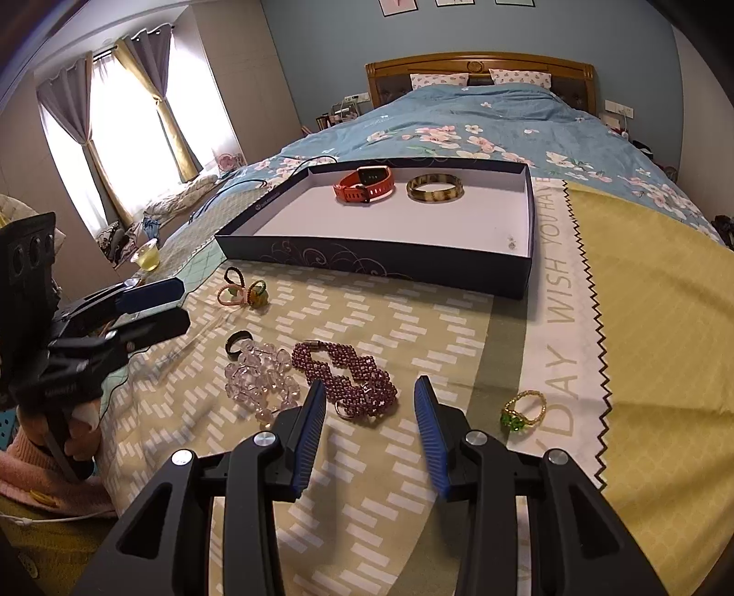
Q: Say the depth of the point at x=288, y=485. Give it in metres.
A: 0.063
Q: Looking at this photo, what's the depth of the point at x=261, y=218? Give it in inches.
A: 12.5
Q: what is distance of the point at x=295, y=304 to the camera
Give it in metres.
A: 0.205
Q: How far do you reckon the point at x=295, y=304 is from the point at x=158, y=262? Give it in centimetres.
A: 33.2
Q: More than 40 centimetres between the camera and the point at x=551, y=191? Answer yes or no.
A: No
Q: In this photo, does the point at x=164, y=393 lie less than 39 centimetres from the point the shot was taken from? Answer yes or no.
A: Yes
